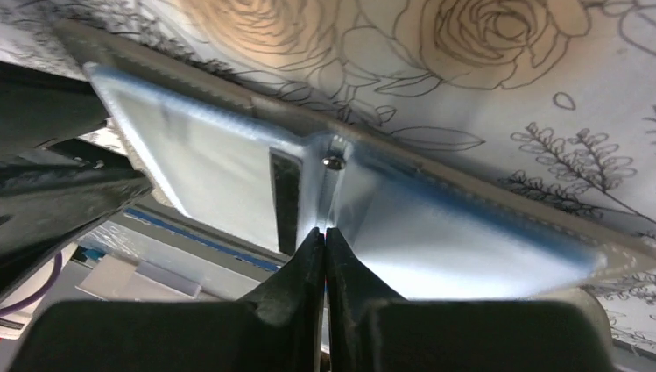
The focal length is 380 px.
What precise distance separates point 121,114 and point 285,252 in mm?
85

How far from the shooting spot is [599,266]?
0.301ft

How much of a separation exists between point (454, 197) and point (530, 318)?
0.060 metres

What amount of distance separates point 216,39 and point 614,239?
0.102 metres

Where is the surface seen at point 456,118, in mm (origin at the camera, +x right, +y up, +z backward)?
(27, 14, -78)

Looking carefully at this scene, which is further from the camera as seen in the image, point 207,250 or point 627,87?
point 207,250

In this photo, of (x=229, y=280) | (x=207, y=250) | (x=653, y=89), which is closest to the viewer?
(x=653, y=89)

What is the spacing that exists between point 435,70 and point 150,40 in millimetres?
70

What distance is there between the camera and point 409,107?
0.266ft

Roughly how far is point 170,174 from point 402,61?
0.099 meters

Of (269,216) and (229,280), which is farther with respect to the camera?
(229,280)

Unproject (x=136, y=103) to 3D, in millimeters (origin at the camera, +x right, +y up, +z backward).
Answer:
(-53, 22, -104)

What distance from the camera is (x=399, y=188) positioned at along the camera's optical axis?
0.303ft

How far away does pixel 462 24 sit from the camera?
0.198 ft

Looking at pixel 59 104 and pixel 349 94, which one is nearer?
pixel 349 94

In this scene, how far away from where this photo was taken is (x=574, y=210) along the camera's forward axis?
9.1 cm

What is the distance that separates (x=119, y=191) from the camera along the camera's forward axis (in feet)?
0.357

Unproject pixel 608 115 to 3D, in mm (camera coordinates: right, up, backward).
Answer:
(48, 12, -65)

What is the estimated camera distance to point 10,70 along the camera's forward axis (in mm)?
95

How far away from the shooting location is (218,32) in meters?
0.082

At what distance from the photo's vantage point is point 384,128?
0.090m

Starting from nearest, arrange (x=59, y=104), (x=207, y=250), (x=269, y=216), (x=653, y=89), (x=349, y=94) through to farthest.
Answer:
(x=653, y=89) → (x=349, y=94) → (x=59, y=104) → (x=269, y=216) → (x=207, y=250)

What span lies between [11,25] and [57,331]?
0.121 m
